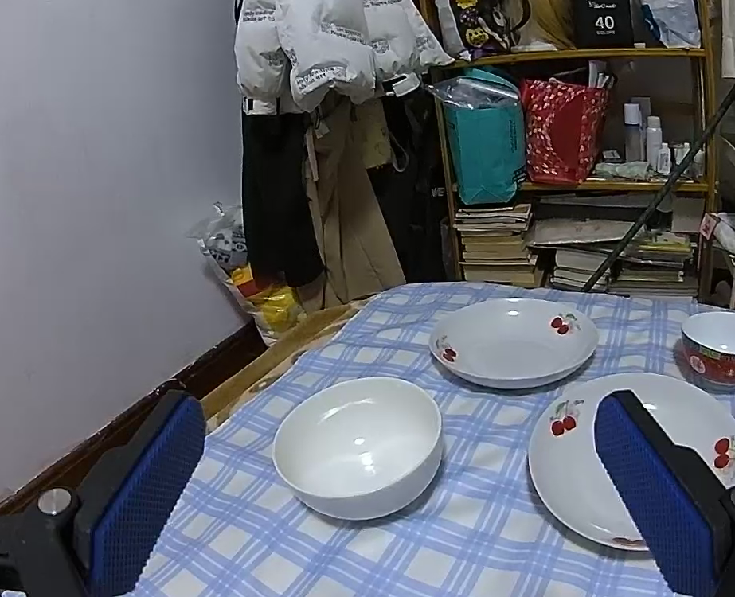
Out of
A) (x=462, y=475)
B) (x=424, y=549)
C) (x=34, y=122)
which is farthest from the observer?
(x=34, y=122)

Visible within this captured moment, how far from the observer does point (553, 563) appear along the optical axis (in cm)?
29.2

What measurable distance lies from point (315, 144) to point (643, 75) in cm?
90.5

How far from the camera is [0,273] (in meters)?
0.860

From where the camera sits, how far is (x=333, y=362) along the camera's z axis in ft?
1.950

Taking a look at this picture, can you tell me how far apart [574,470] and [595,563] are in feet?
0.297

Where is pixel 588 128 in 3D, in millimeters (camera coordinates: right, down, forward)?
(515, -393, 1020)

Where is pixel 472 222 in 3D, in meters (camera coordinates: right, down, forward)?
(0.267, -0.192, 1.221)

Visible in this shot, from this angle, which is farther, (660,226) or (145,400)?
(145,400)

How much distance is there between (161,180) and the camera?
3.870 feet

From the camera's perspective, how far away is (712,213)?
915mm

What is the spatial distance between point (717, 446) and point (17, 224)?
4.072 feet

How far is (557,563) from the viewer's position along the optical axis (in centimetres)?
29.1

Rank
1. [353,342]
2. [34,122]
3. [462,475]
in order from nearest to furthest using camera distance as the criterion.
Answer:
[462,475]
[353,342]
[34,122]

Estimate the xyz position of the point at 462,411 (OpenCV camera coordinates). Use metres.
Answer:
(0.089, 0.109, 0.457)

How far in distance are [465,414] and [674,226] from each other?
969mm

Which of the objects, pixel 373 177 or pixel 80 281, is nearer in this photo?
pixel 80 281

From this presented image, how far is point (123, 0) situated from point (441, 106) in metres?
0.880

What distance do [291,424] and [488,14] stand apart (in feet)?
3.429

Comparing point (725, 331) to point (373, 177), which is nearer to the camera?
point (725, 331)

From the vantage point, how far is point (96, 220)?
1051 mm

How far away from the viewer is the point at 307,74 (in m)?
0.838

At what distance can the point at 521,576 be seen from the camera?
0.952ft
